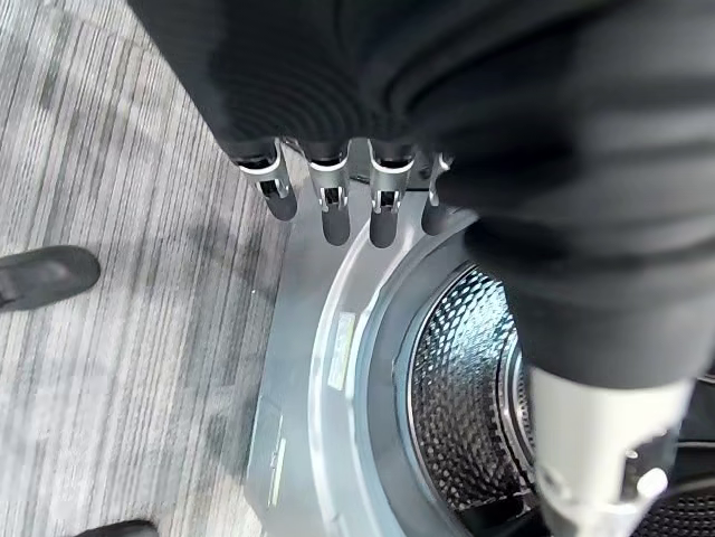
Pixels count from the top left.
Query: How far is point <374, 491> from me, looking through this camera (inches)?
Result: Approximately 13.9 in
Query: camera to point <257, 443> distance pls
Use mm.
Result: Approximately 539 mm
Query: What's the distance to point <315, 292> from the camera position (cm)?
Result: Approximately 48.2 cm
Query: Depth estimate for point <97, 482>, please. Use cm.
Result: Approximately 46.6 cm
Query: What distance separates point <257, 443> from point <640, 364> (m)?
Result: Approximately 0.565 m
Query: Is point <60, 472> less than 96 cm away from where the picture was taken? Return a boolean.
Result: True
